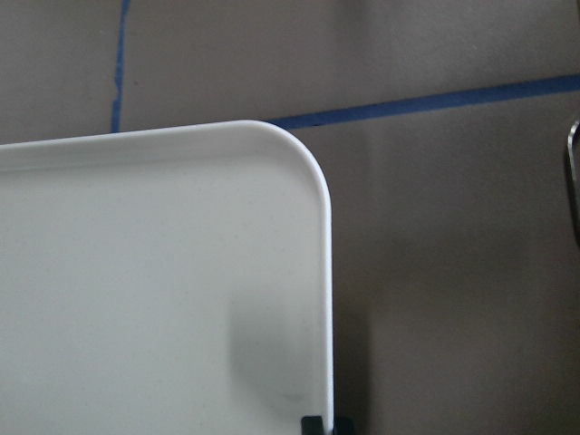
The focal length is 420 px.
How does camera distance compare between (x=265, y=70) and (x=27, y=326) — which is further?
(x=265, y=70)

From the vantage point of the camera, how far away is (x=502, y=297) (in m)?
0.245

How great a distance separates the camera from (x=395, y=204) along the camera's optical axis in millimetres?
277

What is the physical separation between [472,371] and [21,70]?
0.517 meters

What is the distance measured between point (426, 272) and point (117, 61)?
338 millimetres

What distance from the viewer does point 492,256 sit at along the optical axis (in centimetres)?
25.0

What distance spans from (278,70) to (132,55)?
0.514 ft

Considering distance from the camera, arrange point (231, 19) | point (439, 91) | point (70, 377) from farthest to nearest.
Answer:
point (231, 19) → point (439, 91) → point (70, 377)

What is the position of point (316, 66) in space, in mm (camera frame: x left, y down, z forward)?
(-19, -112, 315)

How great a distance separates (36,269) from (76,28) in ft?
1.010

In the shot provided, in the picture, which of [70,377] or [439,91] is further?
[439,91]

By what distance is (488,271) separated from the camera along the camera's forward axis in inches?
9.84

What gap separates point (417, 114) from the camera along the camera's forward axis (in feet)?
0.919

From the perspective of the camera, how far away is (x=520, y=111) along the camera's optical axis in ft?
0.841

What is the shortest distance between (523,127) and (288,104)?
160 millimetres

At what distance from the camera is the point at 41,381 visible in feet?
0.729

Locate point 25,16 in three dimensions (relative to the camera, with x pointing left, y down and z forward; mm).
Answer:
(298, -224, 468)

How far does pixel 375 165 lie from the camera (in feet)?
0.937

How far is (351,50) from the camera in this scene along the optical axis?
306 millimetres

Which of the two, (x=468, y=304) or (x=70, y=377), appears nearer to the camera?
(x=70, y=377)

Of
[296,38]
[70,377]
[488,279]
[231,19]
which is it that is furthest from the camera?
[231,19]

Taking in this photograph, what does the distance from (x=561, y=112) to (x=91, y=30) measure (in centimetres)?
41.8

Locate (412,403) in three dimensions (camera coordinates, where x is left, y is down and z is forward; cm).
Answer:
(-7.4, 11.4, 25.4)
